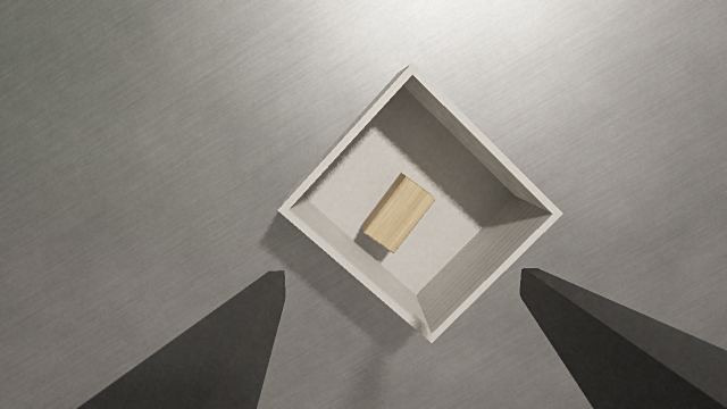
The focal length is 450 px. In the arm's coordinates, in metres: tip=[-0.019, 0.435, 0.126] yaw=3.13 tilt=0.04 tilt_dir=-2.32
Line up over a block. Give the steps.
Block: at (398, 213)
Spot straight below the gripper: (378, 213)
Error right in the picture ≈ 0.010 m
Error up in the picture ≈ 0.000 m
Picture right, in the arm's axes = (cos(yaw), sin(yaw)) = (cos(3.13), sin(3.13)) = (-1.000, 0.012)
Picture up, in the arm's axes = (-sin(yaw), cos(yaw)) = (-0.012, -1.000)
Move = error right × picture right + error up × picture up = 0.010 × (-1.000, 0.012) + 0.000 × (-0.012, -1.000) = (-0.010, 0.000) m
Target = tip + move = (-0.019, 0.435) + (-0.010, 0.000) = (-0.029, 0.435) m
Length of the move = √((-0.010)² + 0.000²) = 0.010 m
Lined up to begin with (within 0.02 m)? 0.010 < 0.02, so yes
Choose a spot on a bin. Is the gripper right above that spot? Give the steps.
Bin: at (452, 228)
Spot straight below the gripper: (378, 213)
Error right in the picture ≈ 0.044 m
Error up in the picture ≈ -0.014 m
Picture right, in the arm's axes = (cos(yaw), sin(yaw)) = (cos(3.13), sin(3.13)) = (-1.000, 0.012)
Picture up, in the arm's axes = (-sin(yaw), cos(yaw)) = (-0.012, -1.000)
Move = error right × picture right + error up × picture up = 0.044 × (-1.000, 0.012) + (-0.014) × (-0.012, -1.000) = (-0.044, 0.015) m
Target = tip + move = (-0.019, 0.435) + (-0.044, 0.015) = (-0.063, 0.450) m
Length of the move = √((-0.044)² + 0.015²) = 0.046 m
Lined up (within 0.02 m)? 0.046 ≥ 0.02, so no
